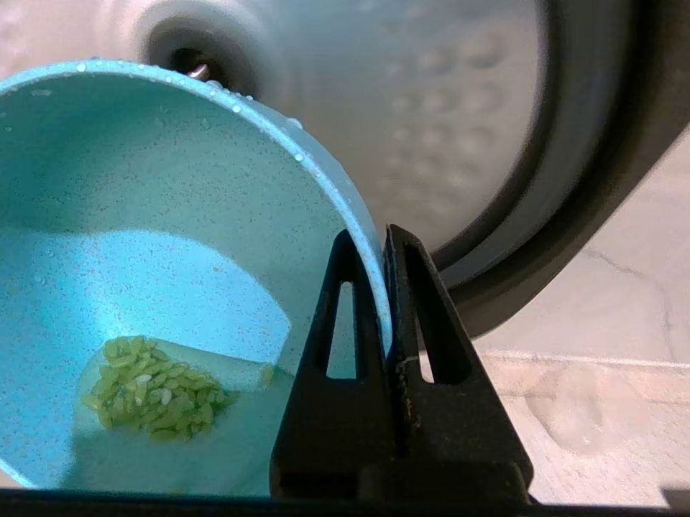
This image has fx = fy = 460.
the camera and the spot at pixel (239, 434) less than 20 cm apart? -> yep
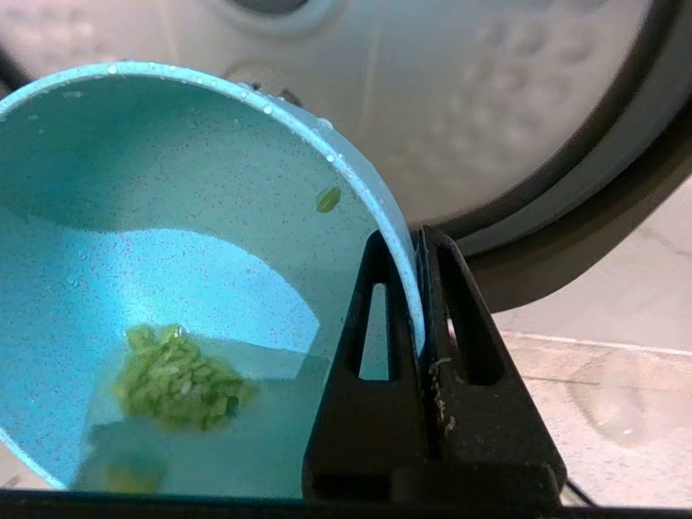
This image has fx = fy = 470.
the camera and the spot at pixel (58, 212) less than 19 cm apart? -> yep
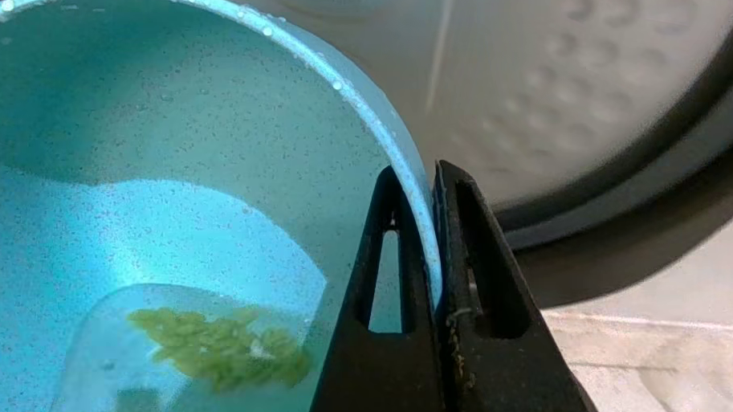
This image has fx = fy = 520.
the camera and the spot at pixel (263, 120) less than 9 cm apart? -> nope
